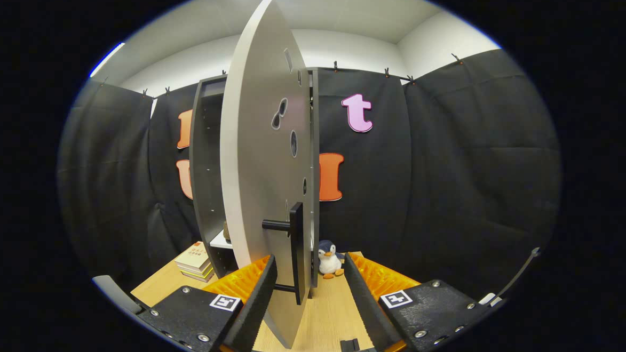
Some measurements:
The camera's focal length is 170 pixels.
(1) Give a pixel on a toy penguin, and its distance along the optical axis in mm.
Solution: (329,260), 646 millimetres
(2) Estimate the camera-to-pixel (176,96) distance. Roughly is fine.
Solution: About 873 millimetres
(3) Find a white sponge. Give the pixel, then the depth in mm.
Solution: I don't see a white sponge.
